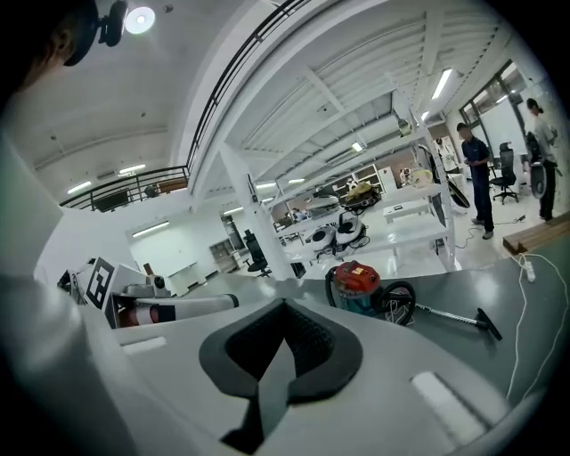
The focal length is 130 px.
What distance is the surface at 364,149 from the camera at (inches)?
153.7

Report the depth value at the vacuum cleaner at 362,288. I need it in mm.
724

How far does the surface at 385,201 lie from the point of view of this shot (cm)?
95.7

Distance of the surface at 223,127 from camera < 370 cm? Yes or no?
yes

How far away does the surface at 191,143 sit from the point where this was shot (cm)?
276.9

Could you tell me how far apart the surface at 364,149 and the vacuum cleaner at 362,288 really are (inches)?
201.2

